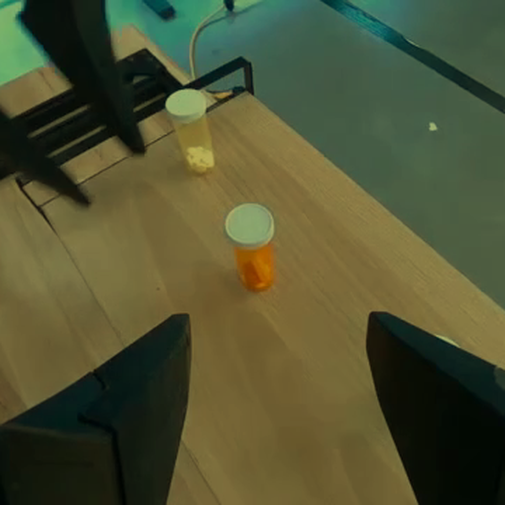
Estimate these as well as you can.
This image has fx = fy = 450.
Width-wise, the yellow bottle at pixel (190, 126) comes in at 24 mm.
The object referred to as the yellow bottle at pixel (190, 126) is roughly 63 mm long.
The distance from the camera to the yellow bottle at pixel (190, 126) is 314 mm.
